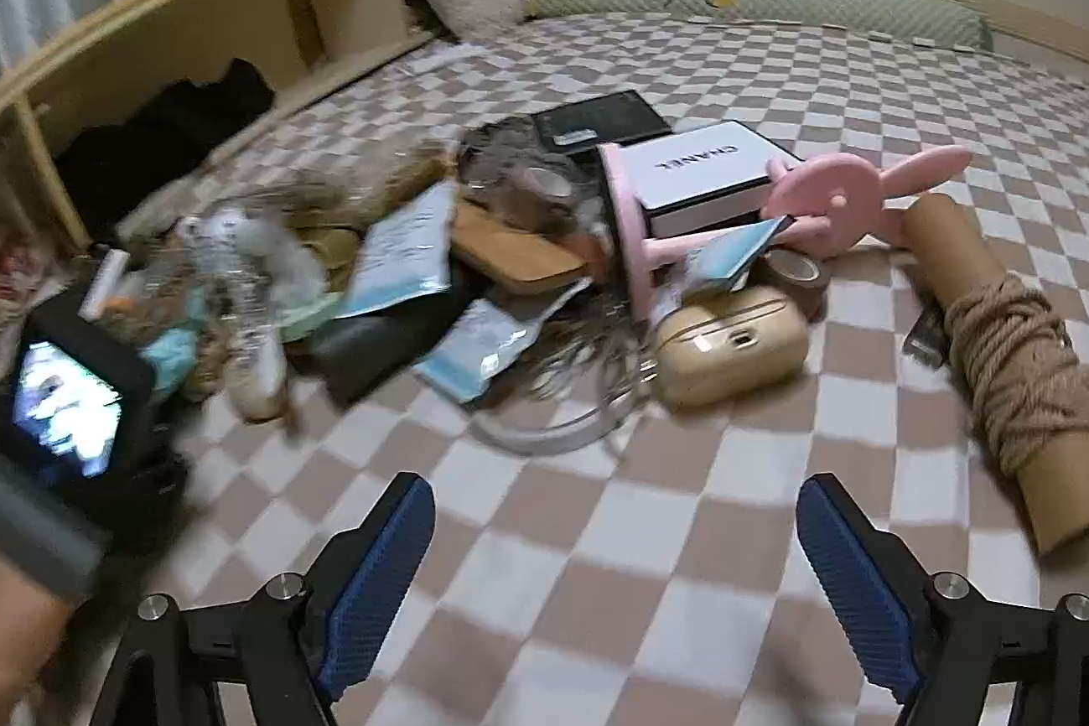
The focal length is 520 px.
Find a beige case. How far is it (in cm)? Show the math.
Location: (729, 350)
Endpoints: (656, 368), (806, 322)
Apparent size = √((806 - 656)² + (368 - 322)²) = 157 px
True size ≈ 7.1 cm
Depth = focal length × true size / apparent size = 520 × 7.1 / 157 = 23.5 cm
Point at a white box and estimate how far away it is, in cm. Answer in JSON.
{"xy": [705, 174], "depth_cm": 29.4}
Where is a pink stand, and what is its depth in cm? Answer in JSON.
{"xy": [636, 232], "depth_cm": 22.6}
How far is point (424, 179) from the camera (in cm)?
33.1
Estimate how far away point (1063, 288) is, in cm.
25.2
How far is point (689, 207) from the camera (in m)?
0.277
